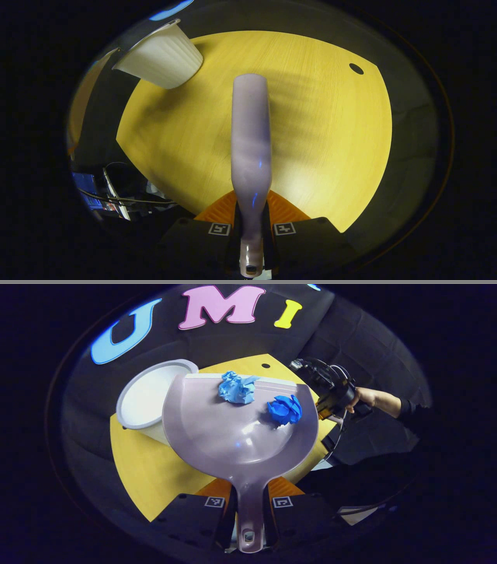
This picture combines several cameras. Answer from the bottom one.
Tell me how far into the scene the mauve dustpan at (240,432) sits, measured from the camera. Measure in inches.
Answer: 6.4
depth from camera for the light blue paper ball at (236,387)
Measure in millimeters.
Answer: 159
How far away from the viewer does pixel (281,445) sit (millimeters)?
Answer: 165
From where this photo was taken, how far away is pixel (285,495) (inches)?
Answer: 3.4
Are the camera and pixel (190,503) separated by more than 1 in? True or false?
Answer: True
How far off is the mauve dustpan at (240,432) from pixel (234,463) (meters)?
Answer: 0.047
